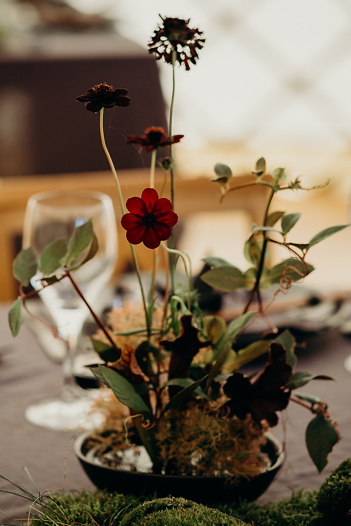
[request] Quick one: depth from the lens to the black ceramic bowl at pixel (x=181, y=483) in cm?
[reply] 66.2 centimeters
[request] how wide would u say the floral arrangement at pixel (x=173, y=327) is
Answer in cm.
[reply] 28.6 centimeters
